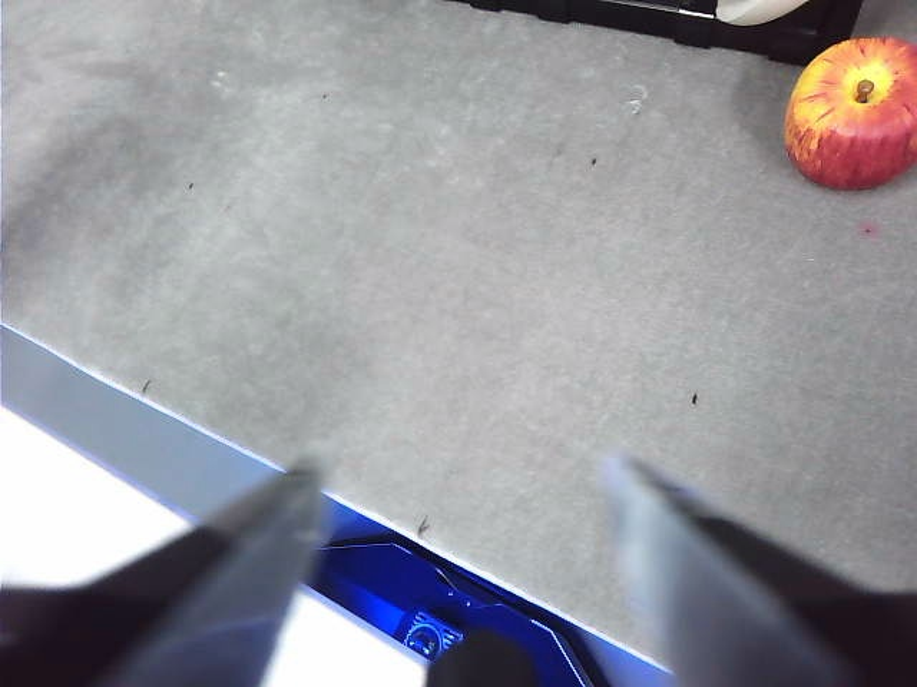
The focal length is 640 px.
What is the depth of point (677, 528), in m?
0.11
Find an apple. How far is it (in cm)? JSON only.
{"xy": [854, 110], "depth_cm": 33.3}
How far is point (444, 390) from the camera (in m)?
0.39
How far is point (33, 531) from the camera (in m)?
0.43
